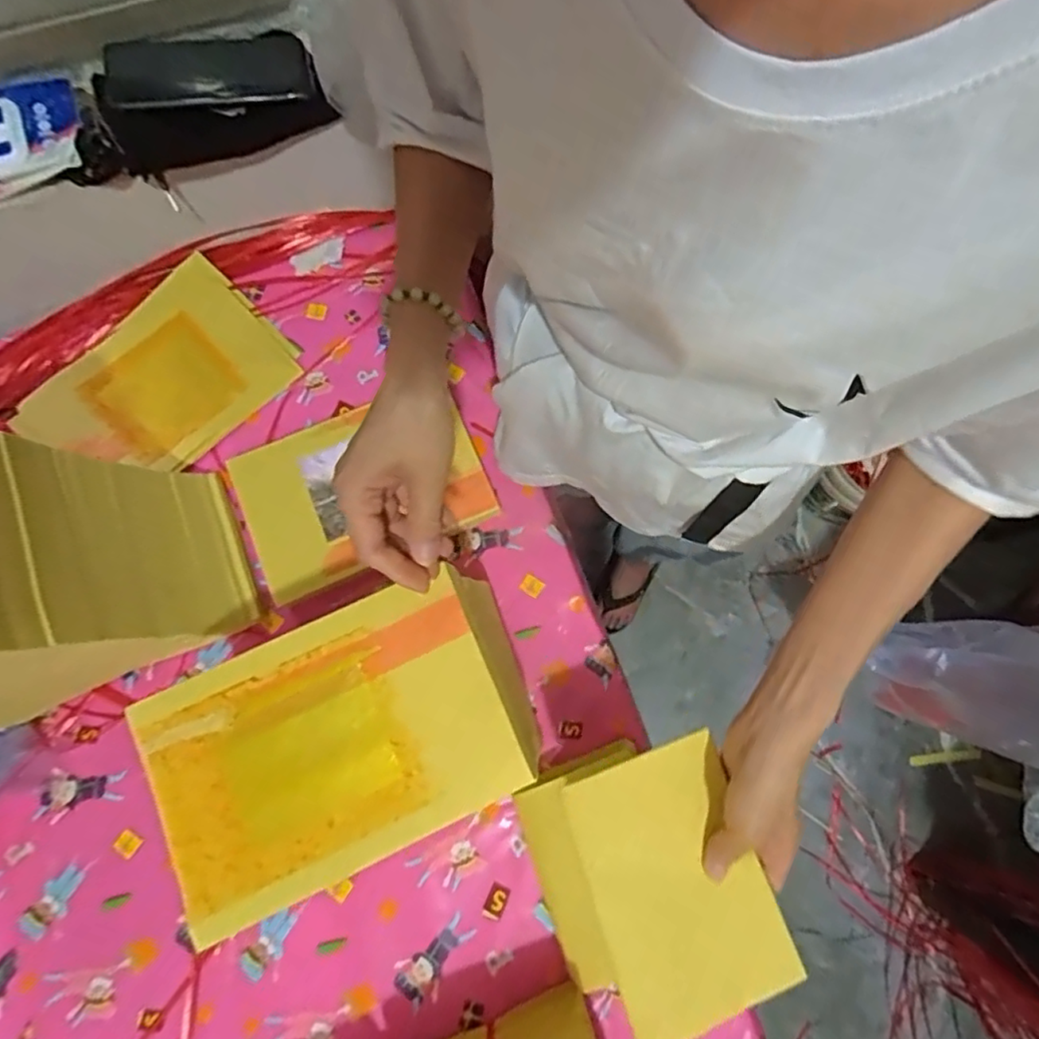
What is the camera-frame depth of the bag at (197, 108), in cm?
56.9
